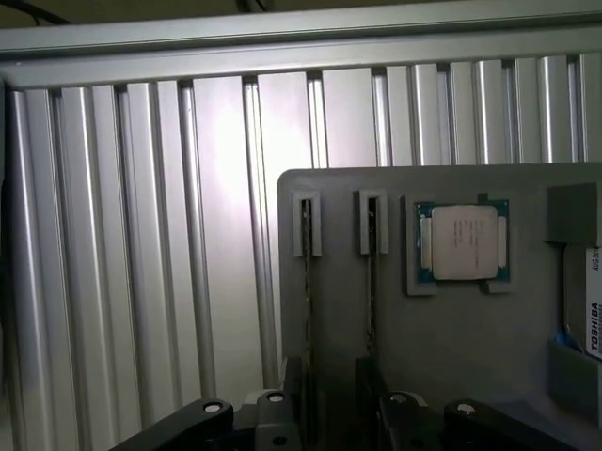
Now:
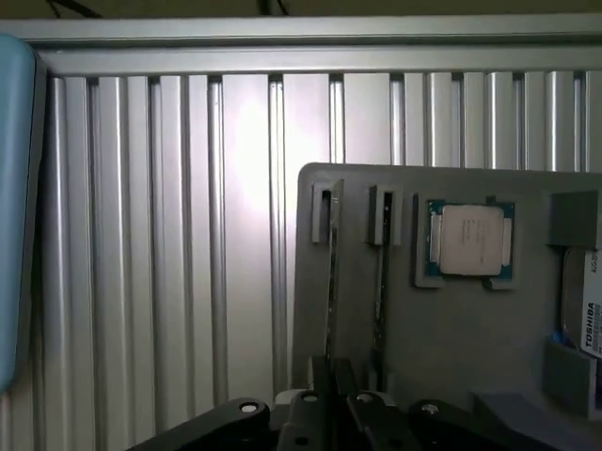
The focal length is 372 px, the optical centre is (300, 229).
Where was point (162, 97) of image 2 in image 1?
[130, 105]
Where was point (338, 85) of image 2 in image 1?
[317, 83]
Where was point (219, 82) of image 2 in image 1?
[191, 86]
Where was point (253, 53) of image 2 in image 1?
[224, 53]
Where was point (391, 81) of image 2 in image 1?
[373, 75]
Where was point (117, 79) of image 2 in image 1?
[81, 89]
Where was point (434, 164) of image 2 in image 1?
[422, 163]
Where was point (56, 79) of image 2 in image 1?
[16, 92]
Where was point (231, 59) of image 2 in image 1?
[201, 62]
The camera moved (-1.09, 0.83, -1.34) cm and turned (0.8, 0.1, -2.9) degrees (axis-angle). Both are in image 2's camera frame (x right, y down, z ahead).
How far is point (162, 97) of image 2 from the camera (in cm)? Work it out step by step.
Same point in image 1: (130, 105)
Lens distortion: small
With the camera's turn undone = (130, 105) rotated by (-0.8, -0.1, 2.9) degrees = (136, 102)
Shift in x = 136 - 162 = -26 px
Pixels from centre = 136 - 300 = -164 px
Depth = (focal length × move right - pixels from centre × move ahead) / shift = (372 × (-1.09) - (-164) × (-1.34)) / (-26) = (-405.48 - 219.76) / (-26) = -625.24 / (-26) = 24.0 cm
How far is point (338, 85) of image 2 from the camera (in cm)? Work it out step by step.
Same point in image 1: (317, 83)
Lens distortion: small
With the camera's turn undone = (317, 83) rotated by (-0.8, -0.1, 2.9) degrees = (323, 90)
Shift in x = 323 - 338 = -15 px
Pixels from centre = 323 - 300 = 23 px
Depth = (focal length × move right - pixels from centre × move ahead) / shift = (372 × (-1.09) - 23 × (-1.34)) / (-15) = (-405.48 - (-30.82)) / (-15) = -374.66 / (-15) = 25.0 cm
